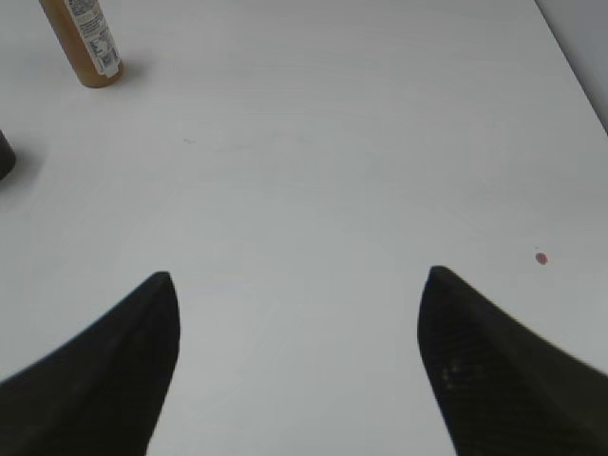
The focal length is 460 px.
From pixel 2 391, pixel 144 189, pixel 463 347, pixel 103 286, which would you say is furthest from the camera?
pixel 144 189

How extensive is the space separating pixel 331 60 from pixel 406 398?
1.203ft

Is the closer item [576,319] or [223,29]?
[576,319]

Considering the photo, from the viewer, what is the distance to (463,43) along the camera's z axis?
1.762 ft

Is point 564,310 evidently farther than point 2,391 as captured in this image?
Yes

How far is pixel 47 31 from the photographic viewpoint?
1.883 ft

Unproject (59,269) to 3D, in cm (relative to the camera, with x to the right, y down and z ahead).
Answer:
(-19.7, 4.7, 37.6)

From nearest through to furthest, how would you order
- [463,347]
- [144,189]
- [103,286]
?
1. [463,347]
2. [103,286]
3. [144,189]

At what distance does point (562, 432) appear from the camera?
63 millimetres

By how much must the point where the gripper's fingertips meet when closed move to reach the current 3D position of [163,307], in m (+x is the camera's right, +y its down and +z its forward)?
(-0.031, -0.003, -0.015)

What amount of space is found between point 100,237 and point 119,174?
7.0 cm

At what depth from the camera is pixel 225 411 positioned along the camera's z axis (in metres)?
0.309

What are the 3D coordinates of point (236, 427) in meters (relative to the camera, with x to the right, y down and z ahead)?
(-0.045, 0.140, 0.303)

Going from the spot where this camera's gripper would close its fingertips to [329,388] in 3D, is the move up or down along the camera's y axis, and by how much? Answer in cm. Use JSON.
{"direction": "down", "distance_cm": 9.4}

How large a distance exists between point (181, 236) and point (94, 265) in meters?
0.071

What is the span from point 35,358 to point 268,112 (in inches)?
11.60

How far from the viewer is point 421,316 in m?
0.121

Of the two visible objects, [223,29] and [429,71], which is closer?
[429,71]

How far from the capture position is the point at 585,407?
0.064 m

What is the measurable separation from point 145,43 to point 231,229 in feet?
0.973

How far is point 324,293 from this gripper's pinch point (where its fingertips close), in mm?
239

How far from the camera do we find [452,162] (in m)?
0.430

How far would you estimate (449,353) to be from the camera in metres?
0.103

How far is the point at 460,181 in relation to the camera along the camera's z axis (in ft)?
1.365

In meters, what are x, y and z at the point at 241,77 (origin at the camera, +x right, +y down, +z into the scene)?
(-0.071, -0.146, 0.513)

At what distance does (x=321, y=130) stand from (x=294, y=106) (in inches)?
1.77

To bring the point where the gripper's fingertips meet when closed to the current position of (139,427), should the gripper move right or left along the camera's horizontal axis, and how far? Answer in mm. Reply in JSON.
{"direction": "left", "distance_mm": 32}
